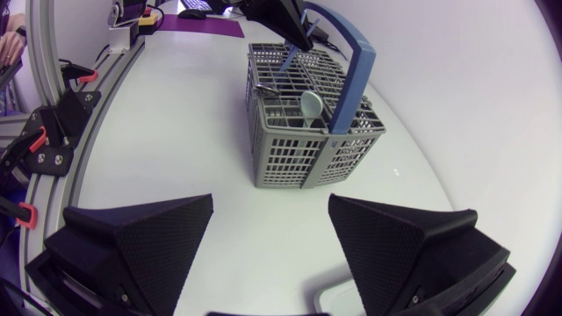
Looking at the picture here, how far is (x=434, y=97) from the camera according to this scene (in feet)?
1.708

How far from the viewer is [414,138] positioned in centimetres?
61.2

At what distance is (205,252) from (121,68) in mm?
373

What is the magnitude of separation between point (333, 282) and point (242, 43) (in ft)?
2.255

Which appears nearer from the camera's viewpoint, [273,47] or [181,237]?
[181,237]

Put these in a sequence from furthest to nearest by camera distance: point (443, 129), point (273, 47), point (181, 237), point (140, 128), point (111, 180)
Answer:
point (443, 129), point (273, 47), point (140, 128), point (111, 180), point (181, 237)

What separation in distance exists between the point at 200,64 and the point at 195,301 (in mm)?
474

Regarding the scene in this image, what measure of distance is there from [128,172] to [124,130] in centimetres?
8.2

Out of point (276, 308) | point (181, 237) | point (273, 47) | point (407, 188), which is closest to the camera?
point (181, 237)

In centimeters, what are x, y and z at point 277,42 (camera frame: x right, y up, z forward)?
(1.6, 42.4, 72.4)

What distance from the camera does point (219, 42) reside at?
0.557 m

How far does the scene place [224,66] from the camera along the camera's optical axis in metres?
0.463

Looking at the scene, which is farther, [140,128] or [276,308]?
[140,128]

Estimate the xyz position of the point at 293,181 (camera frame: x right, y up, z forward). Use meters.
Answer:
(0.029, -0.047, 0.276)

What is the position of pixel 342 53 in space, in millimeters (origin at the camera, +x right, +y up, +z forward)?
(381, 517, 954)

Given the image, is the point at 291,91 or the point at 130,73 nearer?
the point at 291,91

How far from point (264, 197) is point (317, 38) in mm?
1023

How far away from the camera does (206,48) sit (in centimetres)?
50.3

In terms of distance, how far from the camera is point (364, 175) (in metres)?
0.370

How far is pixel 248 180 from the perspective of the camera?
10.91 inches

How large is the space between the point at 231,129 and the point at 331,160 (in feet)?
0.568

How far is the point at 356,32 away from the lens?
16.7cm

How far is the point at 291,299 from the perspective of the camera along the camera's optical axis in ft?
0.603
